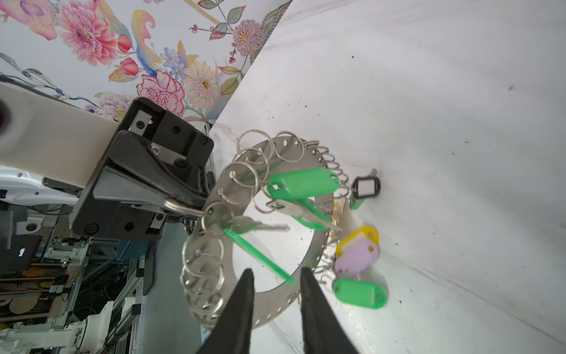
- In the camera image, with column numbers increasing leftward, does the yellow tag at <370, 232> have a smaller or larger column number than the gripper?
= smaller
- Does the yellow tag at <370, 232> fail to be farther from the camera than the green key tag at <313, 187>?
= no
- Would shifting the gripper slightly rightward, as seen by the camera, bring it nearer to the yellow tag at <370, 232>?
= yes
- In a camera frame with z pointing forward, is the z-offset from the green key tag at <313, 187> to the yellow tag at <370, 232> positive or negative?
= positive
